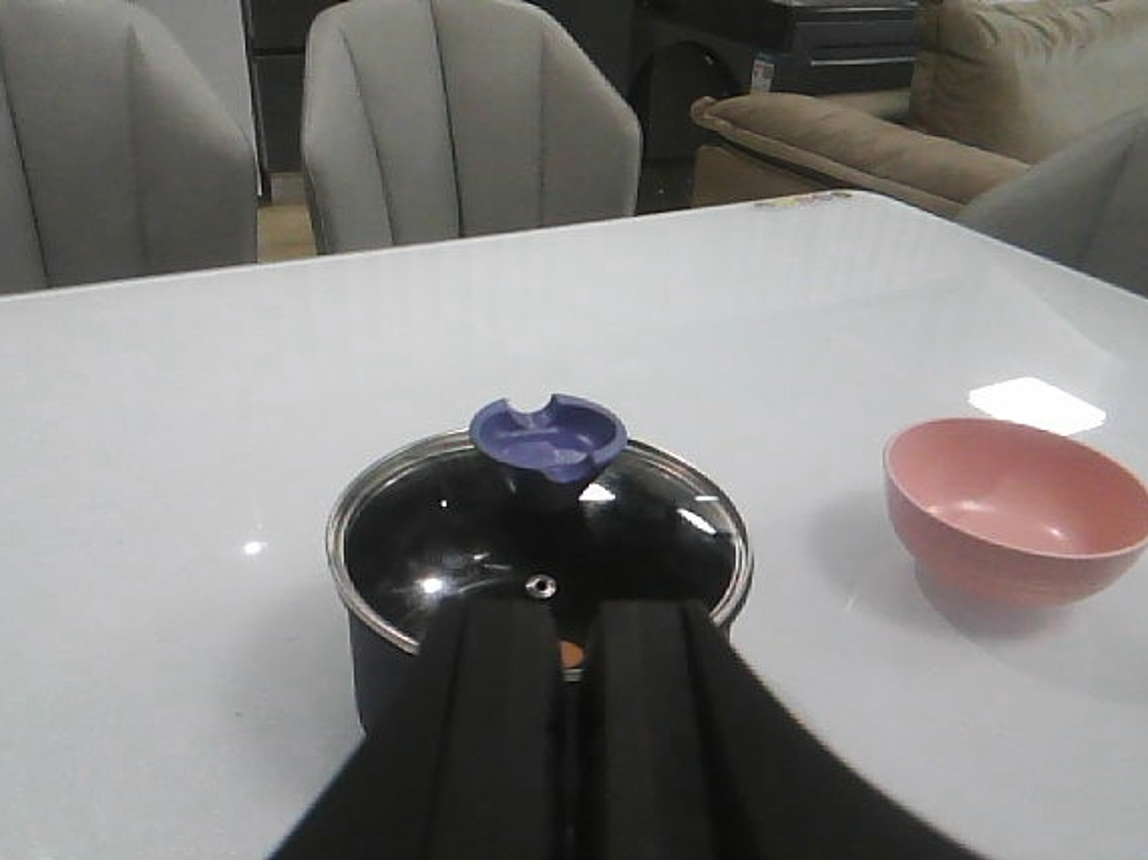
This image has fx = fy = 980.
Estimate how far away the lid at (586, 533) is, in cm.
39.5
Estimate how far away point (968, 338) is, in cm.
81.6
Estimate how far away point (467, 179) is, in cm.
138.2
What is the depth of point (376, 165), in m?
1.278
